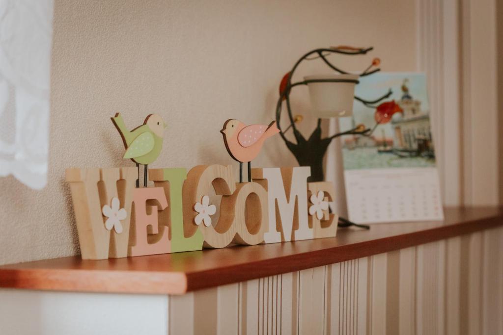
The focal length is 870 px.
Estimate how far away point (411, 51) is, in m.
1.60
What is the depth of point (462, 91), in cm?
163.3
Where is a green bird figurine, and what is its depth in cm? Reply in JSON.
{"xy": [142, 141], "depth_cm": 97.7}
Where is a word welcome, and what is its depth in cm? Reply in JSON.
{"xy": [192, 209], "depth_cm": 100.4}
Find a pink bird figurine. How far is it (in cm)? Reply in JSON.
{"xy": [246, 141], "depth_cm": 105.7}
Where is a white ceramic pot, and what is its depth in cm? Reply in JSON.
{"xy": [332, 95], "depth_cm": 120.3}
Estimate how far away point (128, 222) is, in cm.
95.3
